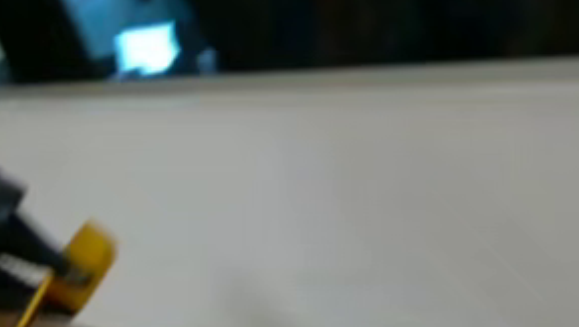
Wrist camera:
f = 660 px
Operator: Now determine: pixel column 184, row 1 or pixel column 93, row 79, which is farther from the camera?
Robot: Pixel column 93, row 79.
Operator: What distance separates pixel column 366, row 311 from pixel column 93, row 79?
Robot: 51.8 cm.
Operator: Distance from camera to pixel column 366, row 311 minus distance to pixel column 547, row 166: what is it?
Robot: 15.7 cm.
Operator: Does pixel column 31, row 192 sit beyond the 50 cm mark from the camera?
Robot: Yes.
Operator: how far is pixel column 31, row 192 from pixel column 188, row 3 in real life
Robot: 42.8 cm.
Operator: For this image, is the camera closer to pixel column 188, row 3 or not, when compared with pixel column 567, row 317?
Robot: No.
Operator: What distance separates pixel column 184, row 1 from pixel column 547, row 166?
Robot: 48.0 cm.
